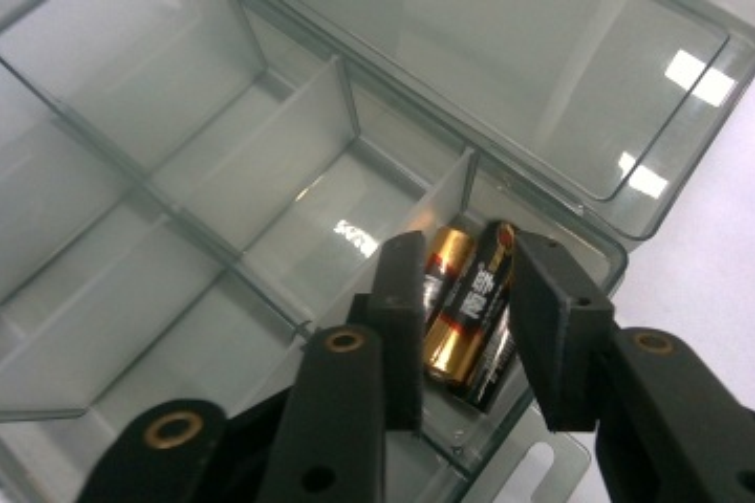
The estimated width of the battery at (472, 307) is fifteen millimetres.
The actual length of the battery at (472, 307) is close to fifty-one millimetres.
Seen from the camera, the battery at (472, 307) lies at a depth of one hundred thirty-four millimetres.
